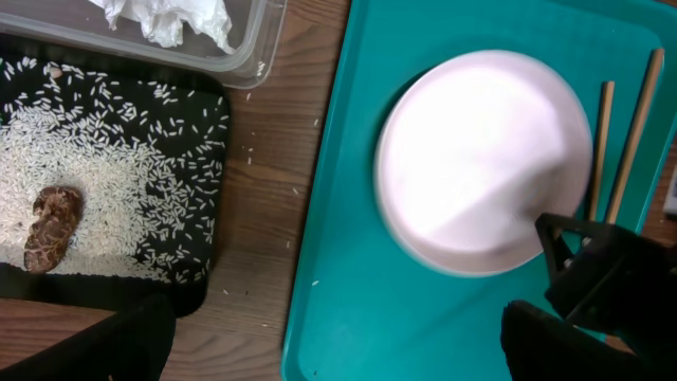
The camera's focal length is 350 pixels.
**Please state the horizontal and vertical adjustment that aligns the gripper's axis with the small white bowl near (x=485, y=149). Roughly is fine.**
Right by 13 centimetres, then down by 3 centimetres.

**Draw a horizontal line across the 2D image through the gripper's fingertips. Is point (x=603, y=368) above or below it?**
Below.

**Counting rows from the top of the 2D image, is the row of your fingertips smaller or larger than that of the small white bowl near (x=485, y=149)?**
Larger.

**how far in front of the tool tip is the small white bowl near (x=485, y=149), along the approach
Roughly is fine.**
22 centimetres.

